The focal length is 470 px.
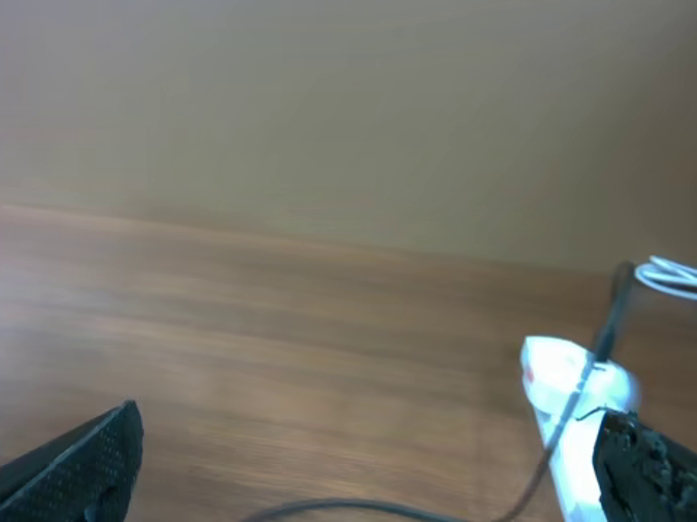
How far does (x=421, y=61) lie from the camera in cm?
53.8

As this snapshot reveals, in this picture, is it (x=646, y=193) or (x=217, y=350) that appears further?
(x=646, y=193)

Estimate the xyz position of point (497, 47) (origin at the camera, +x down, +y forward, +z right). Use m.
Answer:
(-0.242, 0.521, 0.168)

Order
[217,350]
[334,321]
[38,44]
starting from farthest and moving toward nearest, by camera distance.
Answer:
[38,44], [334,321], [217,350]

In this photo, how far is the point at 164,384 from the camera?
0.37 meters

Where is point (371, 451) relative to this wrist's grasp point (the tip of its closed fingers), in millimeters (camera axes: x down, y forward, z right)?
(97, 230, 12)

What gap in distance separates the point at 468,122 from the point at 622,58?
180mm

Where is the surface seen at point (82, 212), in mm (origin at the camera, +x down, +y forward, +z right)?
(-69, 681, -376)

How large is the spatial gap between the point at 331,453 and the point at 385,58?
0.43 m

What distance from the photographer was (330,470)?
309 millimetres

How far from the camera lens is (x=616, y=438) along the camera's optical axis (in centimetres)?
8.5

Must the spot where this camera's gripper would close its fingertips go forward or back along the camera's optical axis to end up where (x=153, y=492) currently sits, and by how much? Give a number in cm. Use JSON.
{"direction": "forward", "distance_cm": 19.3}

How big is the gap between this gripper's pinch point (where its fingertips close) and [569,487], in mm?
256

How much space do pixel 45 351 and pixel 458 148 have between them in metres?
0.47

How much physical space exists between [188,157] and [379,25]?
295 mm

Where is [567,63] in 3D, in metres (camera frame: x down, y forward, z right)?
(-0.224, 0.517, 0.247)

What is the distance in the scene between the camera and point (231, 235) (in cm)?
64.5

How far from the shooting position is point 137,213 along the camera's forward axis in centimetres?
67.1

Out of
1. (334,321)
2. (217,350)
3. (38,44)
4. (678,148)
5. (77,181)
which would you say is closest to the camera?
(217,350)

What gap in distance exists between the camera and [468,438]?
341 millimetres

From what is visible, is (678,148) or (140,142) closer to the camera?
(678,148)

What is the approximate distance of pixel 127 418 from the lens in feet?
0.30

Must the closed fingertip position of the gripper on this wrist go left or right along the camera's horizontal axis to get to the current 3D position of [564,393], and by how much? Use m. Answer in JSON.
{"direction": "right", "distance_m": 0.147}

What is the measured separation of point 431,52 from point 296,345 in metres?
0.36

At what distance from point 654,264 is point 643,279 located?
2.6 cm

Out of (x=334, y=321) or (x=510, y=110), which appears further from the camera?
(x=510, y=110)

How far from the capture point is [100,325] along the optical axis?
439 mm
